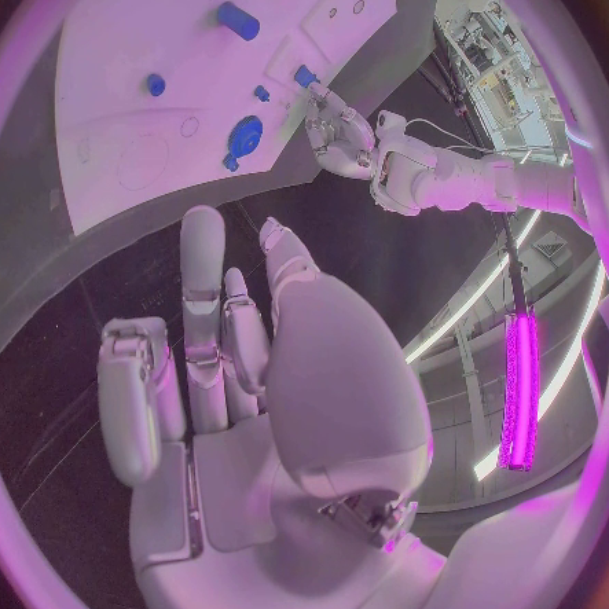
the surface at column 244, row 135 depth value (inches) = 8.6
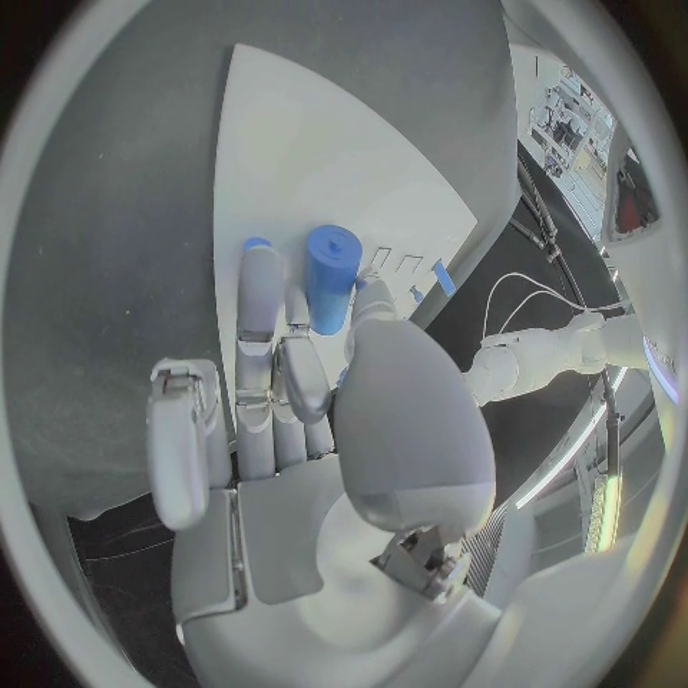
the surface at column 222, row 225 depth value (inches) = 2.9
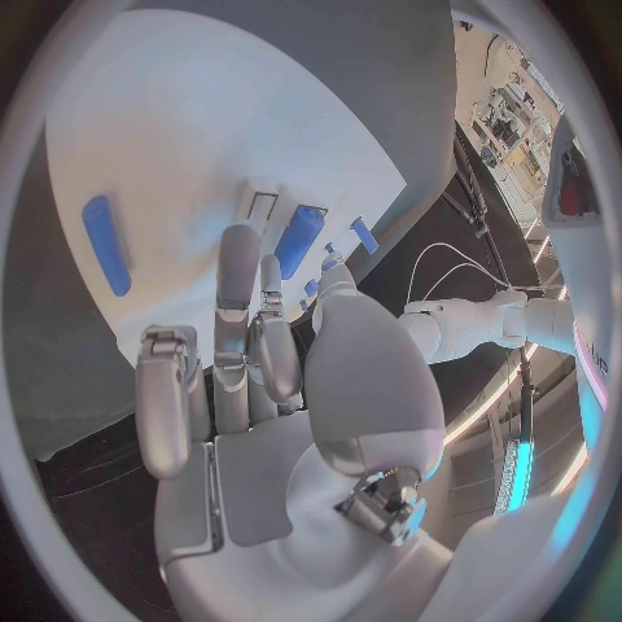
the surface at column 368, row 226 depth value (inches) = 11.0
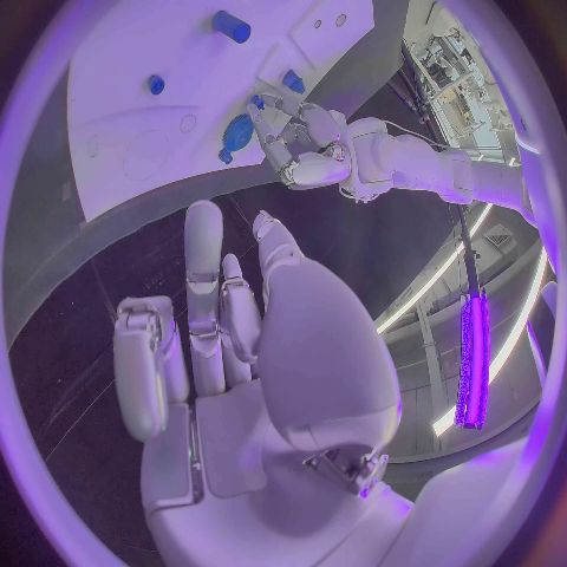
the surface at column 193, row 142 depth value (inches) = 7.2
